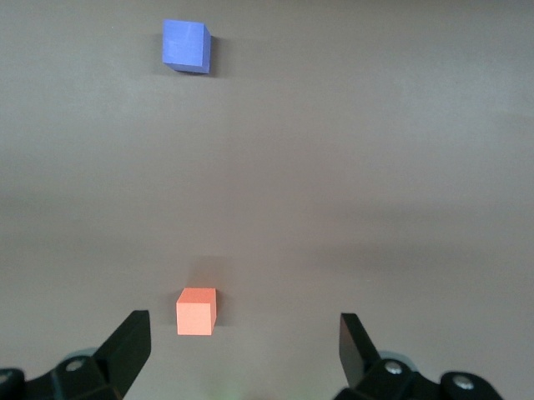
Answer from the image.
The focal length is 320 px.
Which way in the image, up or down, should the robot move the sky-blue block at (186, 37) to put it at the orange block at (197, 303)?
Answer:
down
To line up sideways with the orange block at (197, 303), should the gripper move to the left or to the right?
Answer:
left
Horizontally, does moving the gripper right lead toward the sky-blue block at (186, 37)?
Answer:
no
